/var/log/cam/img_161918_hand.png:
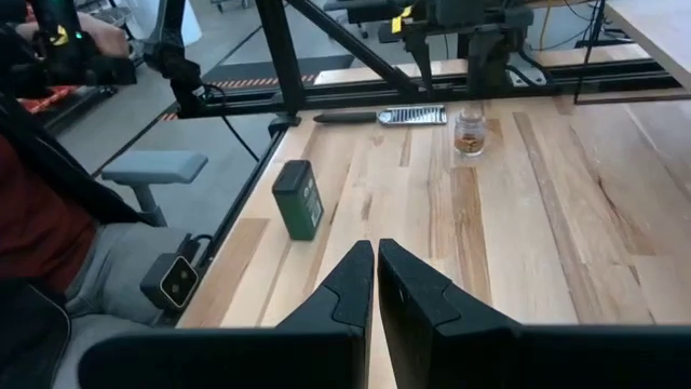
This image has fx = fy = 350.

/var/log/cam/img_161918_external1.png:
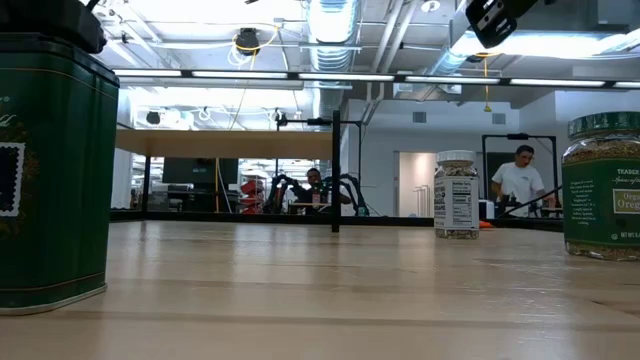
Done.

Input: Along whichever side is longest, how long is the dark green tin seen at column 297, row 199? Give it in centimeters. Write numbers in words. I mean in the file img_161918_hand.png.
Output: Ten centimetres.
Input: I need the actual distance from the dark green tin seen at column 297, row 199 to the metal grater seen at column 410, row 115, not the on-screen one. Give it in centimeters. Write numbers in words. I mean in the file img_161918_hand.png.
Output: Thirty-one centimetres.
